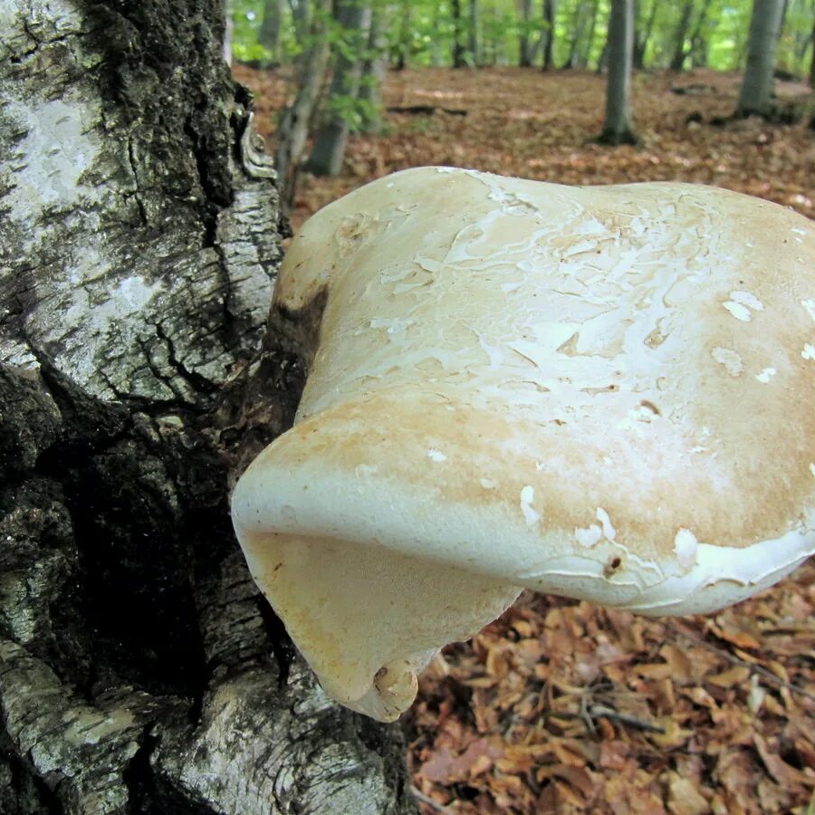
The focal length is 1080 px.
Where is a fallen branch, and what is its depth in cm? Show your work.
Pixel: (607, 715)
Endpoints: (548, 711), (666, 730)
Apparent size = √((666 - 548)² + (730 - 711)²) = 120 px
Real size ≈ 13.0 cm
Depth = focal length · real size / apparent size = 1080 · 13.0 / 120 = 117.0 cm
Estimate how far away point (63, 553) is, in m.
0.650
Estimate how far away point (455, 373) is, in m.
0.545
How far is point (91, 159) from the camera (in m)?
0.655
